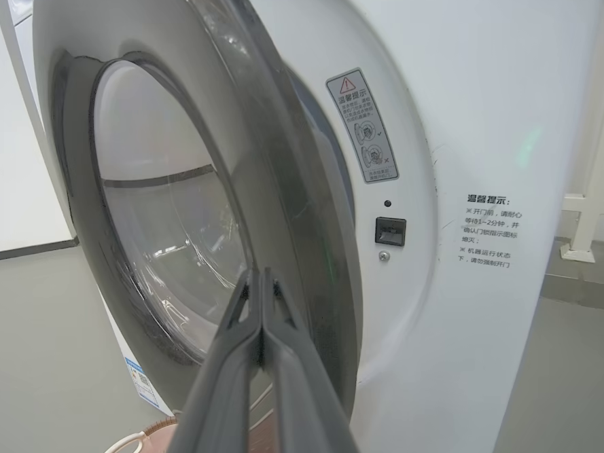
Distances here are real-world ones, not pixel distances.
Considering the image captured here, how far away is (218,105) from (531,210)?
19.4 cm

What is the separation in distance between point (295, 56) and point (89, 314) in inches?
45.45

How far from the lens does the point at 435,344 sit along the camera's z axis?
280 mm

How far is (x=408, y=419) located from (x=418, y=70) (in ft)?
0.961

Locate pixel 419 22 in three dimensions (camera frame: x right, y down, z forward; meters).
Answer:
(0.068, -0.120, 0.217)

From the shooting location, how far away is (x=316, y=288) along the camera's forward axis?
13.7cm

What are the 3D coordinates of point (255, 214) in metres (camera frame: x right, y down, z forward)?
(-0.021, -0.005, 0.149)

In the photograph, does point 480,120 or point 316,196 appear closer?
point 316,196

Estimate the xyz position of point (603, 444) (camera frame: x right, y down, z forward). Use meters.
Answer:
(0.516, 0.373, 0.599)

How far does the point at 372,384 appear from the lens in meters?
0.325

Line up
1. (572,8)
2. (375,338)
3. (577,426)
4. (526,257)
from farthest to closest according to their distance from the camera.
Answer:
(577,426) > (375,338) > (526,257) > (572,8)

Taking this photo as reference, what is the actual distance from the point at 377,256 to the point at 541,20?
0.588ft

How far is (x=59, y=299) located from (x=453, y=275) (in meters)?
1.385

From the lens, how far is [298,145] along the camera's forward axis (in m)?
0.129

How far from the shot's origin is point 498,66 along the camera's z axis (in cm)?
20.7

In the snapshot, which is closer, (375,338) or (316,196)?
(316,196)

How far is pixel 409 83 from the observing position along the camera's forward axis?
230mm

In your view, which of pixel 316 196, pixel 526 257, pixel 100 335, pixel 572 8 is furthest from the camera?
pixel 100 335

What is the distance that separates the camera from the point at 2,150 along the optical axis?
1521 millimetres

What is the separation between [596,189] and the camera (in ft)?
3.210

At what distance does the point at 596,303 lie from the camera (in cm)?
96.4

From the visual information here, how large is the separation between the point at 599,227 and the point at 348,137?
3.771 feet

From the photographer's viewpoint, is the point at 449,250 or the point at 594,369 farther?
the point at 594,369
